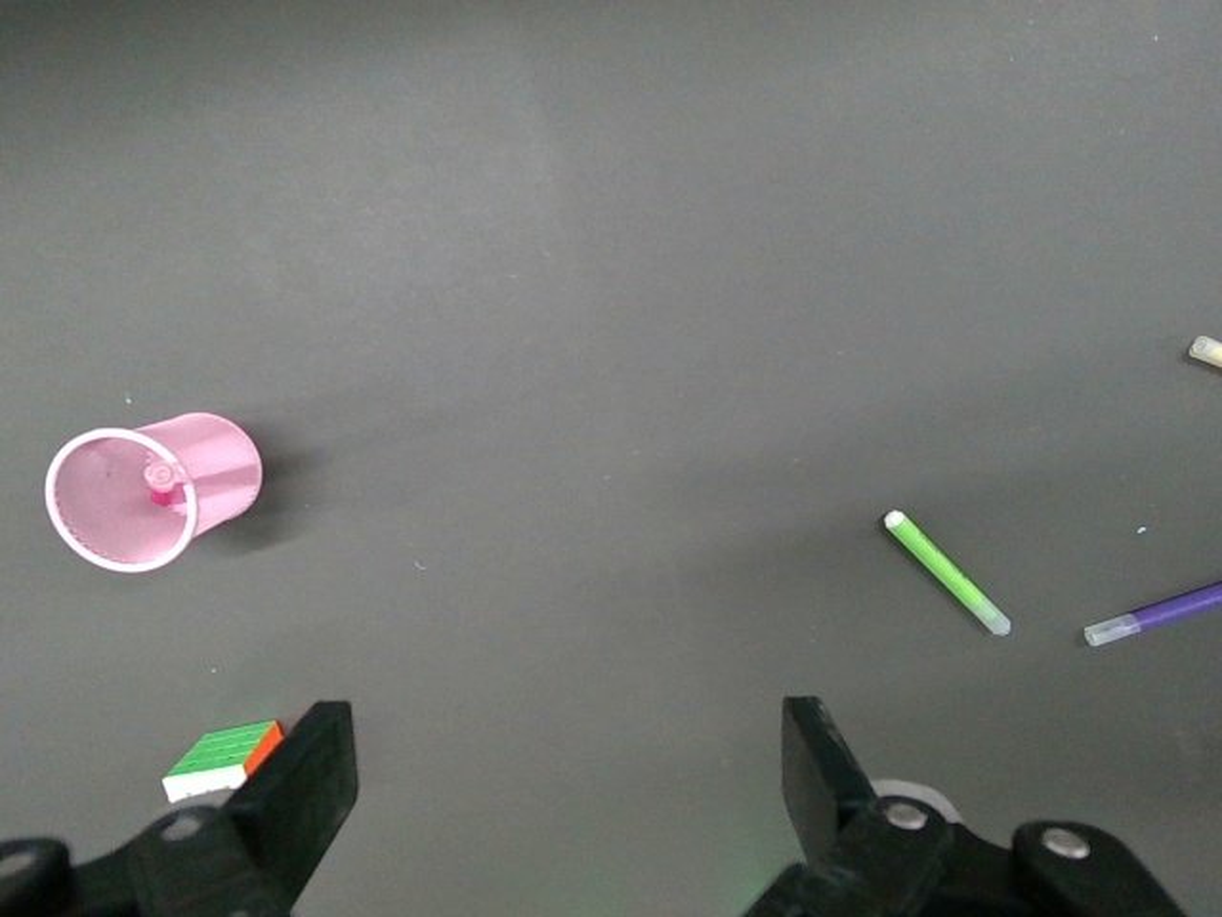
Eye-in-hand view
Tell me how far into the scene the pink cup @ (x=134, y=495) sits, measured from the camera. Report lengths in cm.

Its depth is about 50 centimetres.

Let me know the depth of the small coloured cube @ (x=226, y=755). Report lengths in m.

It's about 0.54 metres away.

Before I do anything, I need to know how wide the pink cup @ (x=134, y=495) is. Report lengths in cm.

Maybe 8 centimetres.

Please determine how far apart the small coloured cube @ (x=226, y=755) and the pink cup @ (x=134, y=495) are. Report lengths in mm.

roughly 201 millimetres

